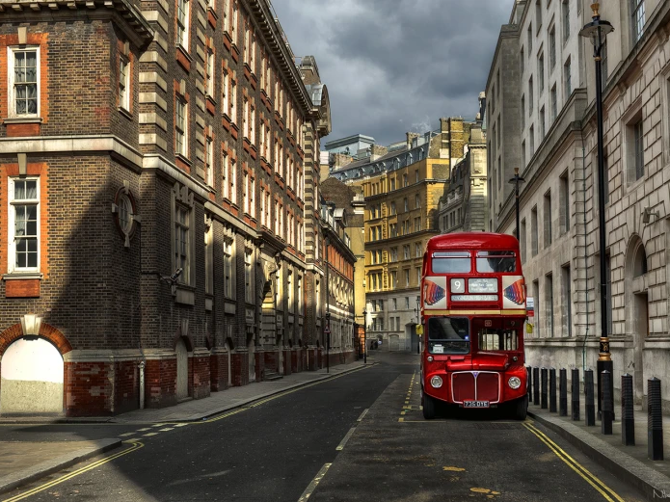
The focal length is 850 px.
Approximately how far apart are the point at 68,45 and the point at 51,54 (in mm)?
521

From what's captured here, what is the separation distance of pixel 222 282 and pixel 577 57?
51.9 feet

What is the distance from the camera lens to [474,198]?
3049 inches

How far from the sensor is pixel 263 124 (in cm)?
4313

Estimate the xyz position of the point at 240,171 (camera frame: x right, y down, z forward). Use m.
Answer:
(-4.09, -3.46, 36.89)

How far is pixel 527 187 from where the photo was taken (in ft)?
136

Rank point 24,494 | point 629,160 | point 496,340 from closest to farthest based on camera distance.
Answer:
1. point 24,494
2. point 496,340
3. point 629,160

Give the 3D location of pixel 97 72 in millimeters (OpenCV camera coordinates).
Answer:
(-6049, -4549, 21782)

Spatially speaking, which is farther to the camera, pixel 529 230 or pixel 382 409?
pixel 529 230

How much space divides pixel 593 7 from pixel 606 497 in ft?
42.2

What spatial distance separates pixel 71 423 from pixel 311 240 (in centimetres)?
3617

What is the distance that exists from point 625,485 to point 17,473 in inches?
314

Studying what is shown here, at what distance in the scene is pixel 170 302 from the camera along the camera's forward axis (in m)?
25.4

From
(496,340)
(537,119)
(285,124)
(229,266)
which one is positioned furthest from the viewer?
(285,124)

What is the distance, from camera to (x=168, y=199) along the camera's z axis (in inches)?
1011

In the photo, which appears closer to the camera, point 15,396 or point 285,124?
point 15,396

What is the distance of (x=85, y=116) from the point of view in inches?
856

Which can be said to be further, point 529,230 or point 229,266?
point 529,230

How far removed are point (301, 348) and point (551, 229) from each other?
69.9 feet

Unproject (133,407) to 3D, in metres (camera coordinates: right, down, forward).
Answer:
(-5.32, 4.13, 22.56)

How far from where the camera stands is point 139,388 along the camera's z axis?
908 inches

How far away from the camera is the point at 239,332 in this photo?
35980 millimetres

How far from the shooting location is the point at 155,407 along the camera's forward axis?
23411 millimetres
